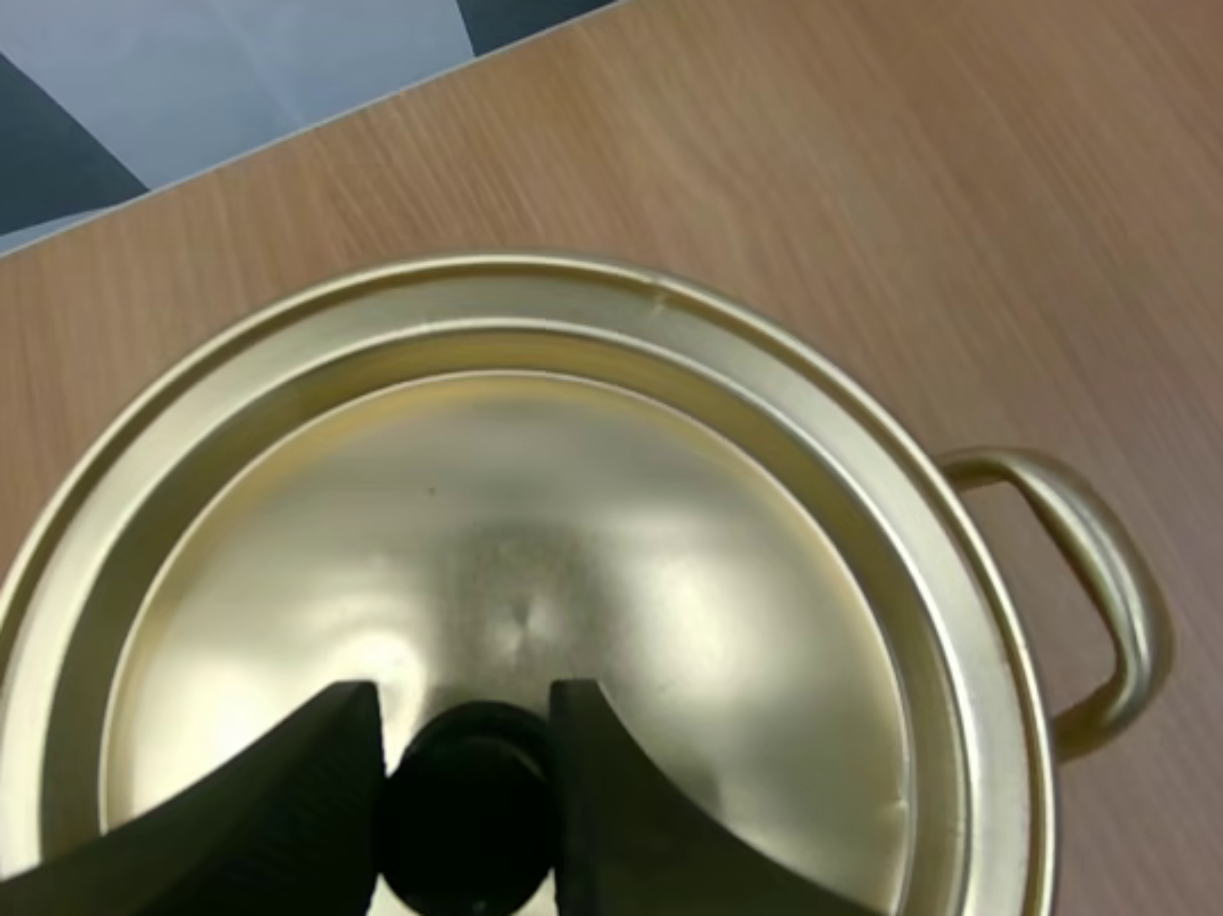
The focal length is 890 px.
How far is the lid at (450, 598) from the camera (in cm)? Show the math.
Physical size ≈ 16.1 cm
Edges: (30, 542), (1026, 675)
Apparent size = √((1026 - 30)² + (675 - 542)²) = 1005 px
Distance = focal length · physical size / apparent size = 890 · 16.1 / 1005 = 14.3 cm
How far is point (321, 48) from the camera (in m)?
0.30
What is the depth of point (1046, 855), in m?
0.13
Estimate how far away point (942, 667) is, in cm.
13.7
